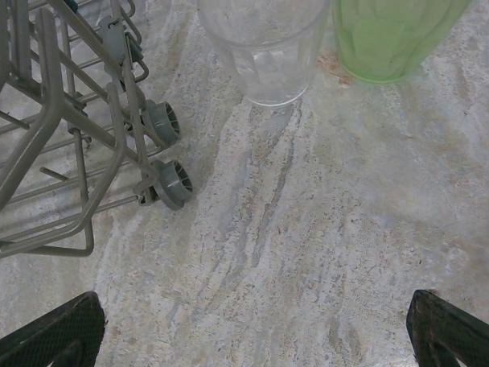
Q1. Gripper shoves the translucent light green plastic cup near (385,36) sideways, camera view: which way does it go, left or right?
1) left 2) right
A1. 2) right

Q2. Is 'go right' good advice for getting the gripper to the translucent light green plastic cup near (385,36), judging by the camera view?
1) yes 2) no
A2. 1) yes

